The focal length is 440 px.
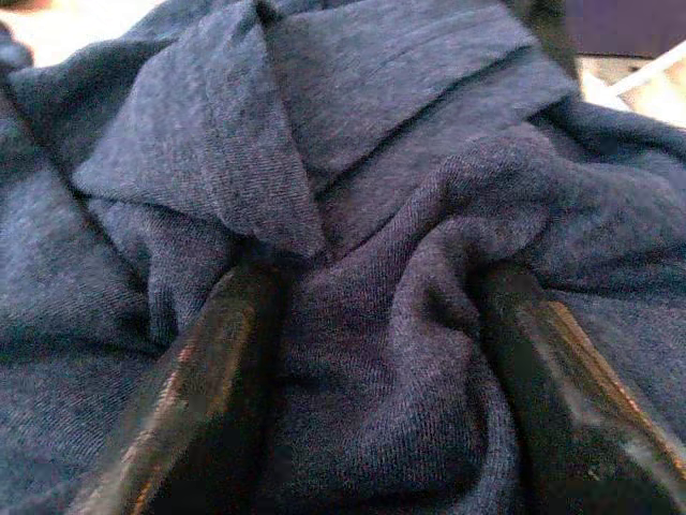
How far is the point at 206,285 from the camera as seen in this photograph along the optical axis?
85 mm

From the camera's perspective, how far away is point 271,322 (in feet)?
0.256

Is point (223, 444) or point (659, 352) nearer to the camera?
point (223, 444)

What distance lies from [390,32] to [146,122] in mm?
61

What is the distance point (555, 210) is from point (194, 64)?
3.15 inches

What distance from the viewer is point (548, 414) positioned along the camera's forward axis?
0.060m

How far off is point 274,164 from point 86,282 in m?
0.045

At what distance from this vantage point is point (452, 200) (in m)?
0.084

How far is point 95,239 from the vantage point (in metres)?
0.091

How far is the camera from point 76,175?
0.102 metres

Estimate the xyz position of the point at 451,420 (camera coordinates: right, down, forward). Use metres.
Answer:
(0.017, 0.026, 0.066)

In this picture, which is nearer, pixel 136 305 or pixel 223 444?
pixel 223 444

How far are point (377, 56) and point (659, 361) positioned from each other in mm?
88

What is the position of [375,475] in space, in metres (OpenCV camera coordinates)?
(0.005, 0.034, 0.066)

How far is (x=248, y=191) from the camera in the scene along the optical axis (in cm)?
8.4

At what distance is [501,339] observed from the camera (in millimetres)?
74

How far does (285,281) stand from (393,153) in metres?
0.037

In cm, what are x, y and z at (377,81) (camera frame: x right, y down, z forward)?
(0.8, -4.0, 10.2)

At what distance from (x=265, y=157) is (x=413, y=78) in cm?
4.2

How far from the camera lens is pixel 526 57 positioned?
103mm
